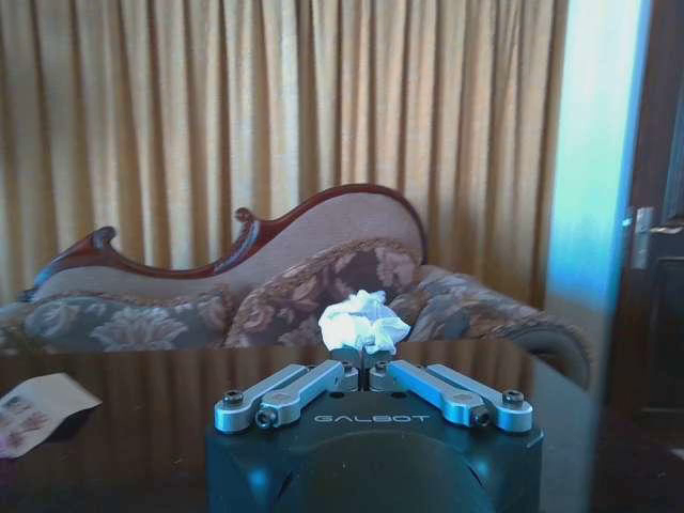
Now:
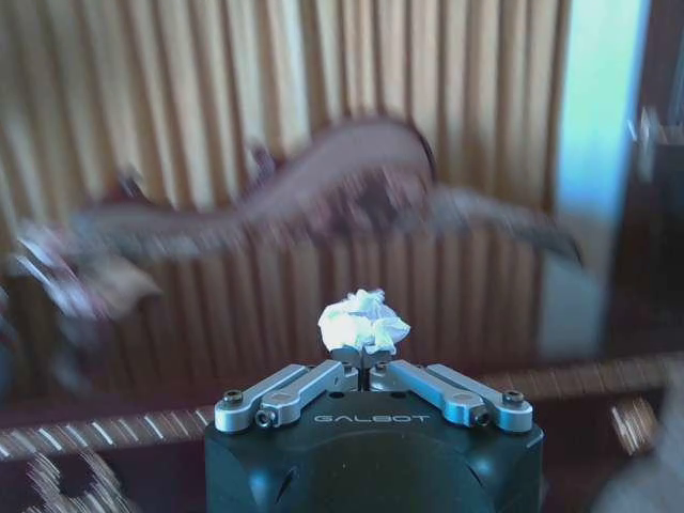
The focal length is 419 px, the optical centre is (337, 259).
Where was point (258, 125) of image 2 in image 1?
[247, 194]
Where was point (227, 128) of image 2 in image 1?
[215, 190]
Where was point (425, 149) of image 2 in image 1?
[417, 221]
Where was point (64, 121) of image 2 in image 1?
[45, 172]
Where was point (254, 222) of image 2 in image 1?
[235, 291]
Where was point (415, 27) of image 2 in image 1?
[409, 106]
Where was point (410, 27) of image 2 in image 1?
[405, 106]
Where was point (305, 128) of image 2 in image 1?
[295, 199]
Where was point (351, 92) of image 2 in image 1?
[344, 167]
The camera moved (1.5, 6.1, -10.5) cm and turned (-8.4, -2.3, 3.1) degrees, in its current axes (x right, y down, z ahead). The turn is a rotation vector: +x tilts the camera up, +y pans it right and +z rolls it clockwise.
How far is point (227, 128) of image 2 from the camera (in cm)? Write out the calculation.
Same point in image 1: (215, 190)
Lens distortion: small
With the camera's turn undone = (215, 190) rotated by (8.4, 2.3, -3.1) degrees = (224, 133)
Disparity in y = 133 - 128 = 5 px, too small to triangulate
Estimated depth: about 230.1 cm
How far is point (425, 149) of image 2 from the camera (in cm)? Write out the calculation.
Same point in image 1: (417, 221)
Lens distortion: small
With the camera's turn undone = (417, 221) rotated by (8.4, 2.3, -3.1) degrees = (433, 152)
Disparity in x = 433 - 425 = 8 px, too small to triangulate
Estimated depth: about 189.6 cm
